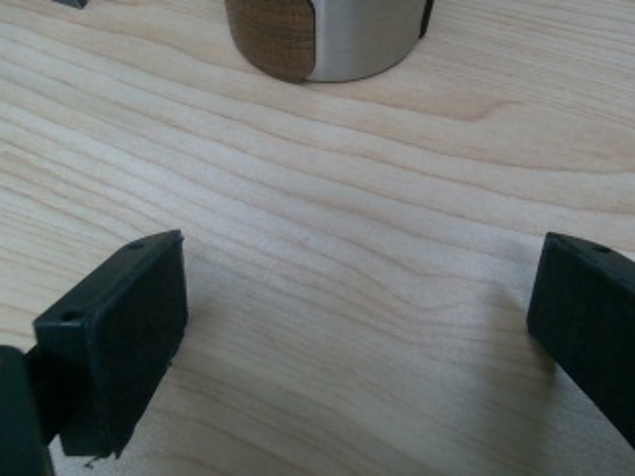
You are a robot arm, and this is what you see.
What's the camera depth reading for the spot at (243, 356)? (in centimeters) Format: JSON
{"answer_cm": 10}

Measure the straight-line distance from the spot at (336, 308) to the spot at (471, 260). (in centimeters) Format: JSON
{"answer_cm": 4}

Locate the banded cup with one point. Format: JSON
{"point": [326, 34]}

